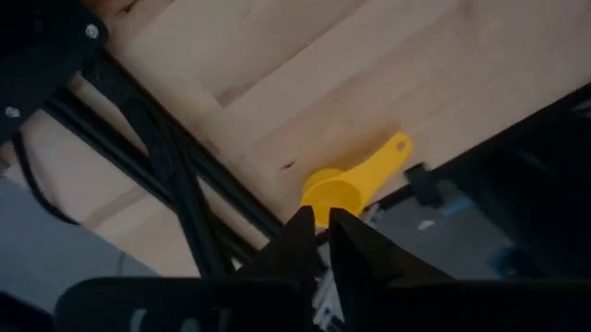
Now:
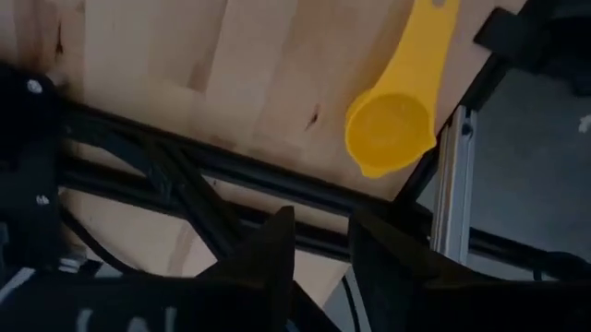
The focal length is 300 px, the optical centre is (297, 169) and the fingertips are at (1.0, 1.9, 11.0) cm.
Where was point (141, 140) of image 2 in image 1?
[156, 120]
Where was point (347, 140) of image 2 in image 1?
[306, 195]
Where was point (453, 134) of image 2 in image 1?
[366, 216]
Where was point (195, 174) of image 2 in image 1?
[192, 170]
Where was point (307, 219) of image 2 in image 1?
[240, 229]
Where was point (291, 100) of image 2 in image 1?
[281, 147]
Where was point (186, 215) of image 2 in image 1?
[174, 201]
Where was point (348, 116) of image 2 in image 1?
[314, 181]
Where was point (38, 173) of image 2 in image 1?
[32, 91]
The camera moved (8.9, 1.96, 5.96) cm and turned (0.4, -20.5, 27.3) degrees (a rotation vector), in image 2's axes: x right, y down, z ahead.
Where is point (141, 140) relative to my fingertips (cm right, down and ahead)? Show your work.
Same point in image 1: (156, 120)
Lens distortion: small
Without the rotation = (156, 120) rotated by (-0.4, 20.5, -27.3) degrees = (264, 166)
Parallax in x = 264 - 141 = 123 px
Pixels from centre = 264 - 297 = -33 px
Depth = (focal length * move right - pixels from centre * move ahead) / parallax = (300 * 8.9 - (-33) * 5.96) / 123 = (2670 - (-196.68)) / 123 = 2866.68 / 123 = 23.3 cm
Right of the camera = (x - centre x) * depth / focal length = (141 - 297) * 23.3 / 300 = -12.1 cm
Down from the camera = (y - centre y) * depth / focal length = (140 - 169) * 23.3 / 300 = -2.3 cm
From the fingertips = (right, down, depth) - fingertips = (-12.1, -2.3, 23.3) - (1.0, 1.9, 11.0) = (-13.1, -4.2, 12.3) cm
If I closed now, would that point be between the fingertips? no
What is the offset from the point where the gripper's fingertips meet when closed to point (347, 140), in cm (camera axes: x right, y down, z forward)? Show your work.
Same point in image 1: (306, 195)
Lens distortion: small
Without the rotation = (306, 195) rotated by (-0.4, 20.5, -27.3) degrees = (428, 165)
Parallax in x = 428 - 347 = 81 px
Pixels from centre = 428 - 297 = 131 px
Depth = (focal length * move right - pixels from centre * move ahead) / parallax = (300 * 8.9 - 131 * 5.96) / 81 = (2670 - 780.76) / 81 = 1889.24 / 81 = 23.3 cm
Right of the camera = (x - centre x) * depth / focal length = (347 - 297) * 23.3 / 300 = 3.9 cm
Down from the camera = (y - centre y) * depth / focal length = (140 - 169) * 23.3 / 300 = -2.3 cm
From the fingertips = (right, down, depth) - fingertips = (3.9, -2.3, 23.3) - (1.0, 1.9, 11.0) = (2.9, -4.2, 12.3) cm
If I closed now, would that point be between the fingertips? no
